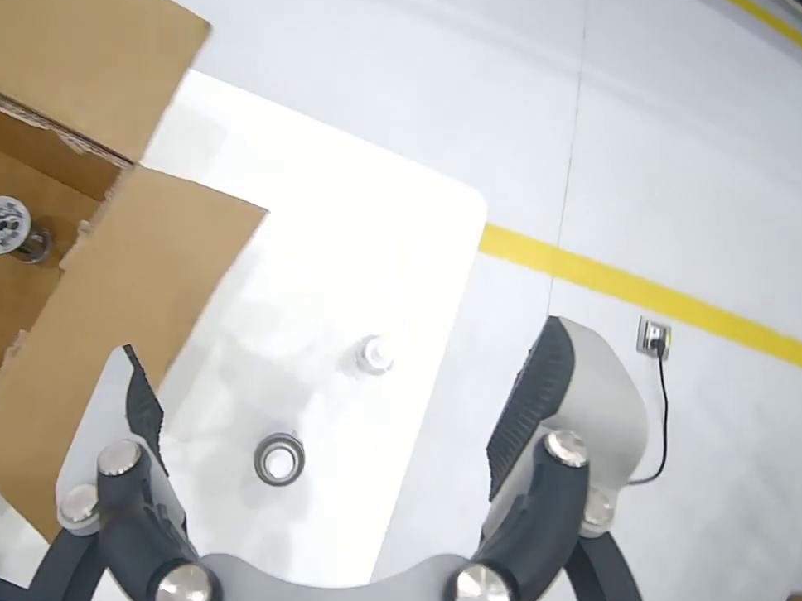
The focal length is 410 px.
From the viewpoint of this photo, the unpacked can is 42.2 centimeters away.
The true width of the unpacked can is 5.1 centimeters.
